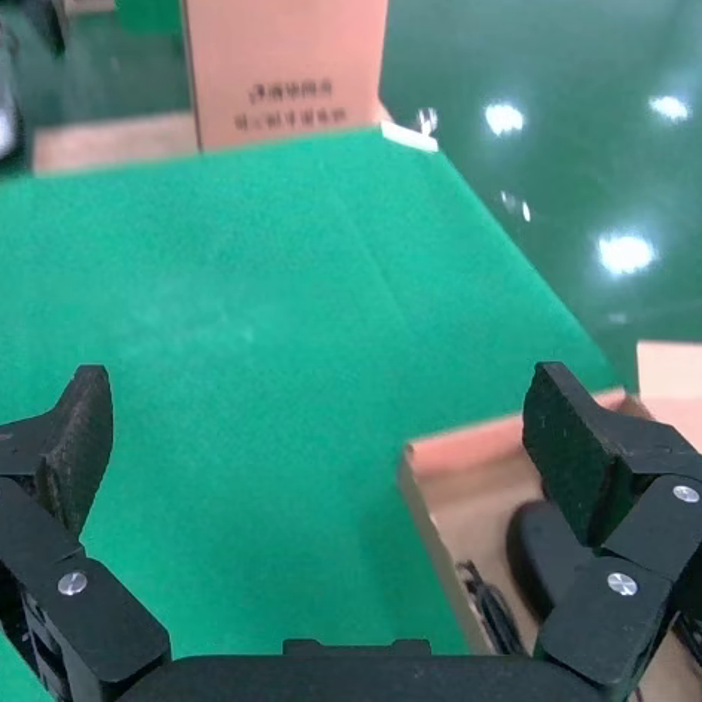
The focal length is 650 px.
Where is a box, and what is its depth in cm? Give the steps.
Pixel: (283, 43)
Endpoints: (191, 69), (380, 69)
Span in pixels = 380 − 191 = 189 px
Actual span ≈ 39.9 cm
Distance from the camera = focal length × actual span / span in pixels = 650 × 39.9 / 189 = 137.2 cm
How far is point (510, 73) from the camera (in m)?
2.314
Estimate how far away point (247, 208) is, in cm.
71.4
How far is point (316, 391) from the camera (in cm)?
54.1
